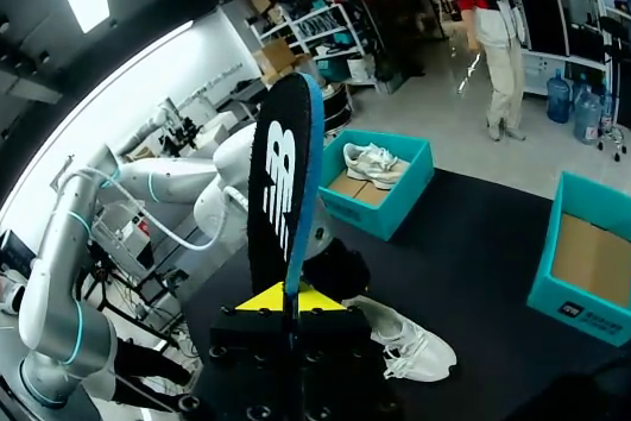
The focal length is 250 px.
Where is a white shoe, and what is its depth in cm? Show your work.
Location: (372, 163)
Opposite edges: (366, 180), (378, 147)
Span in the image = sqrt((378 - 366)**2 + (180 - 147)**2) = 35 px
Real span ~ 11.9 cm
Distance = focal length * real span / span in the image = 250 * 11.9 / 35 = 85.0 cm
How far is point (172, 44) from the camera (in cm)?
368.5
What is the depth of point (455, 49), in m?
3.200
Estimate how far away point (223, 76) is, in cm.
372.4
